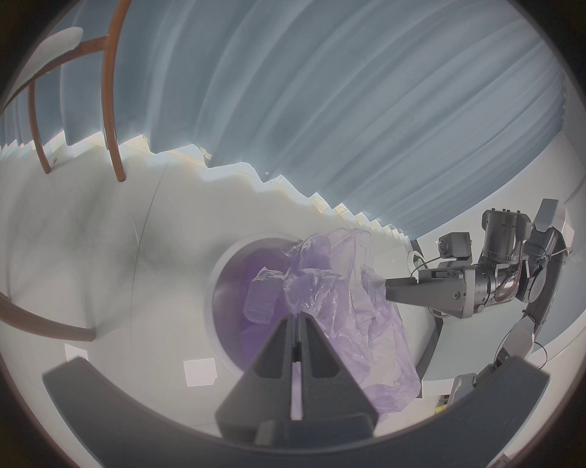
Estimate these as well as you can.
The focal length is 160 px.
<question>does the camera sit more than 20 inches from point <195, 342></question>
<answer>No</answer>
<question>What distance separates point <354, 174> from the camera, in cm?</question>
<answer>65.0 centimeters</answer>
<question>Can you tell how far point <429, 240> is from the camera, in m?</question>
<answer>1.408 meters</answer>
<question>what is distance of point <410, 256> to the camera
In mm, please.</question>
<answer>1316 millimeters</answer>
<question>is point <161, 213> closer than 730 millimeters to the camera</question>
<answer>Yes</answer>
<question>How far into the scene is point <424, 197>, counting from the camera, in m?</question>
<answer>0.843 meters</answer>
